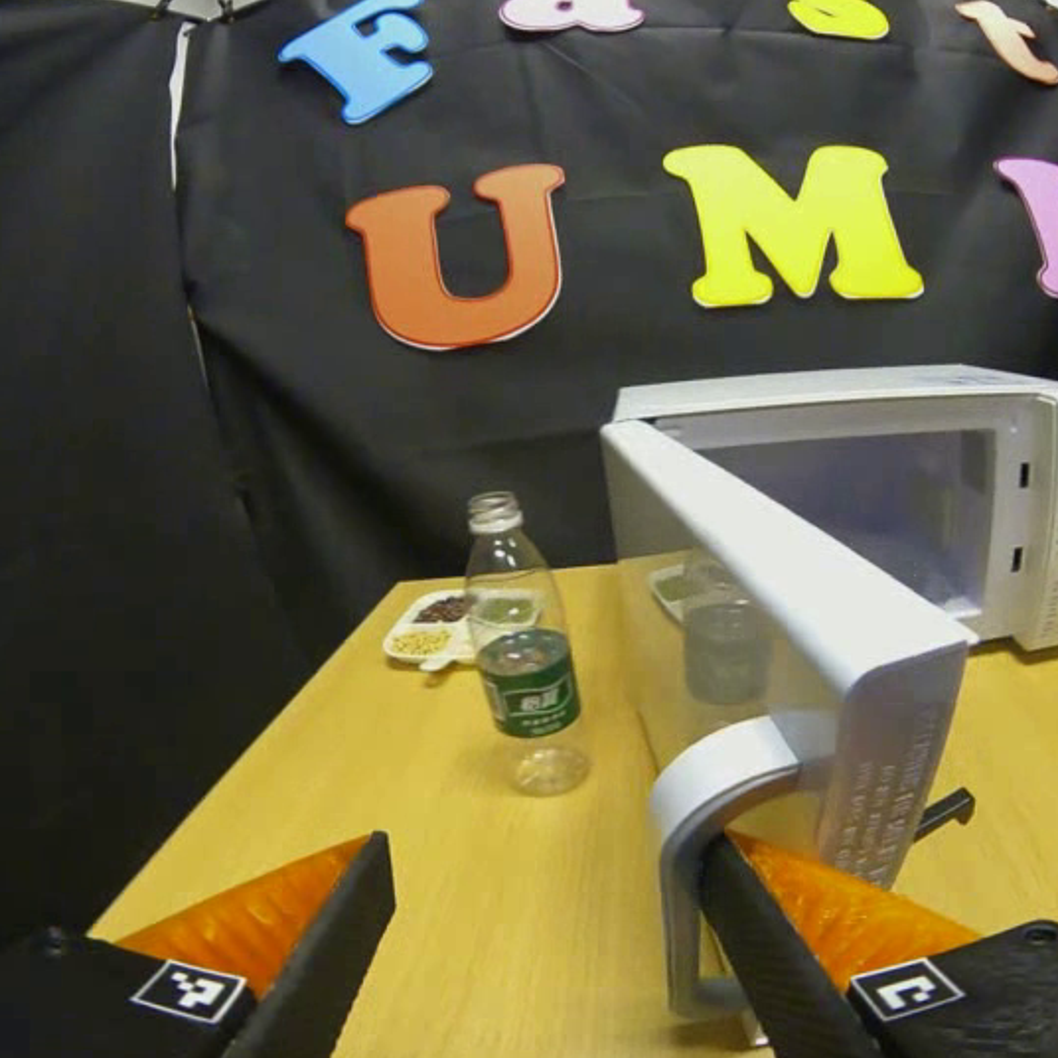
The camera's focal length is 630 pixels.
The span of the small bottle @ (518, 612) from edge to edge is 55 mm.
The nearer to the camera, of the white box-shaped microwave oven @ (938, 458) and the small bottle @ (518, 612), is the small bottle.
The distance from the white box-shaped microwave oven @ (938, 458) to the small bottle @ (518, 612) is 393 mm.
